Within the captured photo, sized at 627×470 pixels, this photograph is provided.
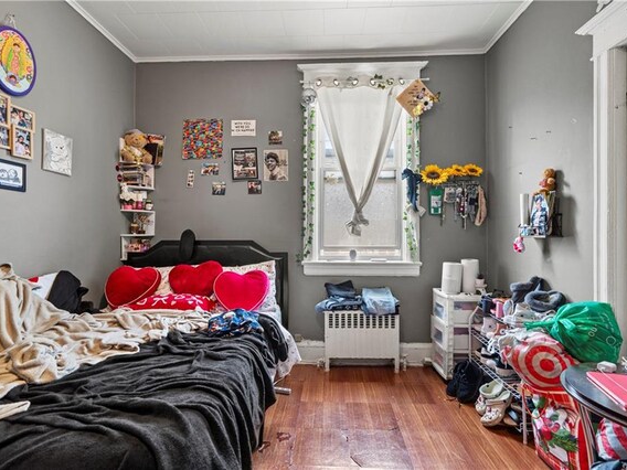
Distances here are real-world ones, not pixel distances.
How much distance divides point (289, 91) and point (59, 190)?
80.8 inches

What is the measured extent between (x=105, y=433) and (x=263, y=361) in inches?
34.1

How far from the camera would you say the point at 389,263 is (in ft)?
10.1

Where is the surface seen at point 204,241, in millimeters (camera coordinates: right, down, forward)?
(-1032, 57, 3164)

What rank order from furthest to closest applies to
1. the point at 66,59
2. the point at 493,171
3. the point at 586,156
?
the point at 493,171 → the point at 66,59 → the point at 586,156

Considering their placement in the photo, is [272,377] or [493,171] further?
[493,171]

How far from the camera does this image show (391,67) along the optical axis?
10.1 feet

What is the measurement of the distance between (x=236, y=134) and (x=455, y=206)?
215 cm

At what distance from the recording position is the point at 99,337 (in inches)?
69.4

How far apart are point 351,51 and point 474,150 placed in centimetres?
145

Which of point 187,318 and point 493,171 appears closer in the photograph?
point 187,318

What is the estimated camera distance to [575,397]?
1.02 metres

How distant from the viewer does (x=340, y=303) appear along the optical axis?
2.89 m

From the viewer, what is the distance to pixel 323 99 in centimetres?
311

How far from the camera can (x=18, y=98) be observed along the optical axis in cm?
204

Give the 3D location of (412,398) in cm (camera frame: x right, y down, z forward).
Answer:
(73, 121, 245)

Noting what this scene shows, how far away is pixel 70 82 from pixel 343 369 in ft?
10.4

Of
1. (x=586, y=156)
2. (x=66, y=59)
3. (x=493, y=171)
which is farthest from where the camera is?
(x=493, y=171)

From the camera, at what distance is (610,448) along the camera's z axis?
1.15 m

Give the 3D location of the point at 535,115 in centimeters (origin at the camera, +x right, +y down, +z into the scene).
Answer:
(153, -83, 229)

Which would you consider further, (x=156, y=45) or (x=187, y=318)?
(x=156, y=45)

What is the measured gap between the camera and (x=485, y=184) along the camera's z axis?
3057 mm

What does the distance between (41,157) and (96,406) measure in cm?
187
